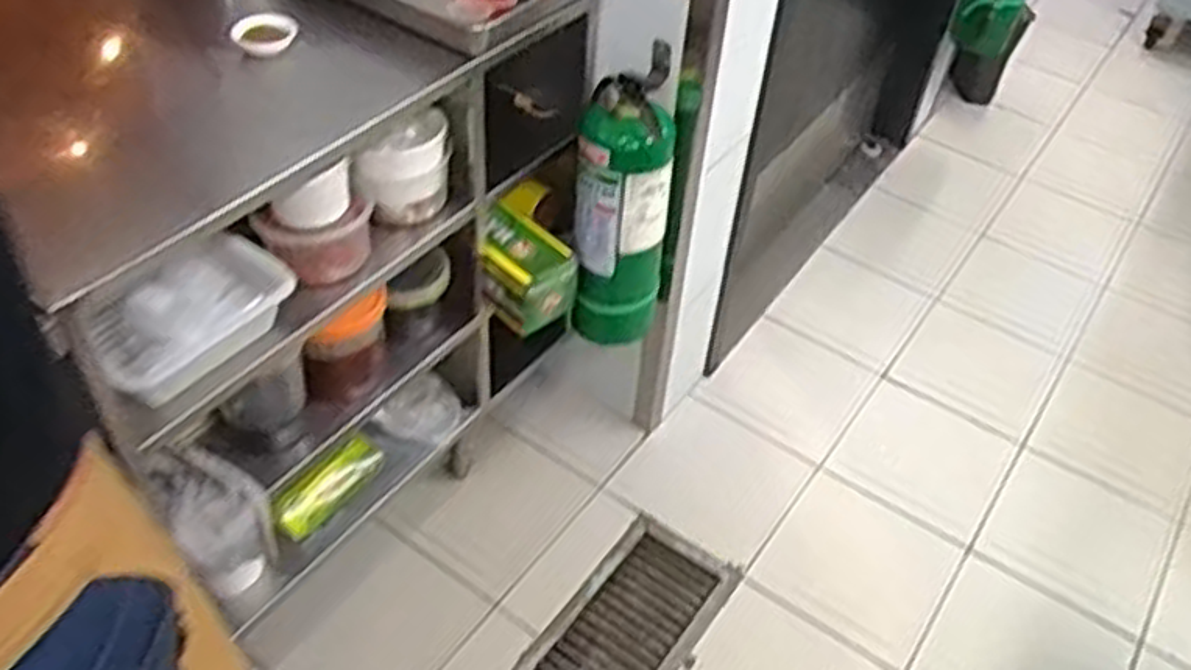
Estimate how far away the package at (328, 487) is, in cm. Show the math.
Opposite edges: (277, 531), (373, 441)
Physical size ≈ 20.8 cm
Size in the image = √((373 - 277)² + (531 - 441)²) = 132 px
Focal length ≈ 990 px
Distance = focal length · physical size / size in the image = 990 · 20.8 / 132 = 156.0 cm
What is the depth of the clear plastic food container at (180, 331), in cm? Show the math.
Opposite edges: (103, 377), (276, 256)
Physical size ≈ 23.8 cm
Size in the image = √((276 - 103)² + (377 - 256)²) = 211 px
Distance = focal length · physical size / size in the image = 990 · 23.8 / 211 = 111.7 cm
